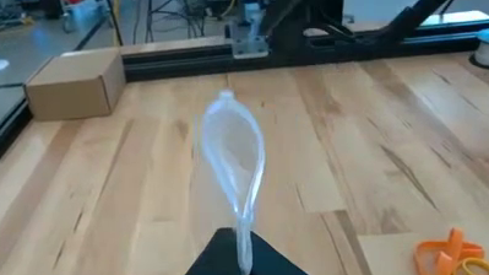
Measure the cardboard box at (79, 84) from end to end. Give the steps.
Physical size ≈ 13.0 cm
Edges: (26, 91), (124, 79)
Size in pixels = √((124 - 26)² + (91 - 79)²) = 99 px
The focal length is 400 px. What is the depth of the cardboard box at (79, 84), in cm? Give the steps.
Distance from the camera = focal length × physical size / size in pixels = 400 × 13.0 / 99 = 52.5 cm
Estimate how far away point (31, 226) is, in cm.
35.4
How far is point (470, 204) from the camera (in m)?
0.317
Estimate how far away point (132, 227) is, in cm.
33.9
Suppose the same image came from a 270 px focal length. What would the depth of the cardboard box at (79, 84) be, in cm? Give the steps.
Distance from the camera = focal length × physical size / size in pixels = 270 × 13.0 / 99 = 35.5 cm
